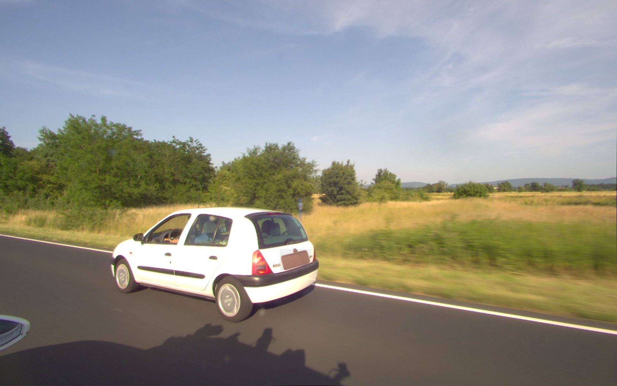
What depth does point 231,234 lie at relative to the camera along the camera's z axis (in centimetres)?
435

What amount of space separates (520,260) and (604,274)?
5.63ft

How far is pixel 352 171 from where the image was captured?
41.0m

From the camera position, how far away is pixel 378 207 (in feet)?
116

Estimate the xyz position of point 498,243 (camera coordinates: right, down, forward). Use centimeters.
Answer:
(546, 124, 908)

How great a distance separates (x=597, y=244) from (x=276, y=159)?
23.2m

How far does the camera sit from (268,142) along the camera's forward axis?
3090cm

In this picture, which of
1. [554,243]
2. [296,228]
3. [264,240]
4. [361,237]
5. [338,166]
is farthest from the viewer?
[338,166]

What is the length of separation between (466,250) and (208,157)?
56.1 m

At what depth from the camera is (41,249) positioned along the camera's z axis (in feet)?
32.8

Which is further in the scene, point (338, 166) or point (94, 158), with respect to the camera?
point (338, 166)

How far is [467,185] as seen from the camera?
75.6m

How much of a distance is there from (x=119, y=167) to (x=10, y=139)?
2602 cm

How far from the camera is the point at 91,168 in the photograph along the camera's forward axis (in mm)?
29162

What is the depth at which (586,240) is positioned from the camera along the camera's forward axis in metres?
8.34

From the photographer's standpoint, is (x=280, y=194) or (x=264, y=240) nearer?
(x=264, y=240)

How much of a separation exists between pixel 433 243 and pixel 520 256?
2216 millimetres

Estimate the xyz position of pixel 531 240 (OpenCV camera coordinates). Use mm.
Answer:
(5985, 1078, 8486)

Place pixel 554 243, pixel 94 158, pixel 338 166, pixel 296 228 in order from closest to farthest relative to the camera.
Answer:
pixel 296 228
pixel 554 243
pixel 94 158
pixel 338 166

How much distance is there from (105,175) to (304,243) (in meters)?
32.5

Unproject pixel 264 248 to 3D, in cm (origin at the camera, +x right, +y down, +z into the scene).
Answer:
(-58, 61, 408)

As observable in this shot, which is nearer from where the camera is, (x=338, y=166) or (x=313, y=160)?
(x=313, y=160)

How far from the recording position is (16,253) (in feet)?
30.0
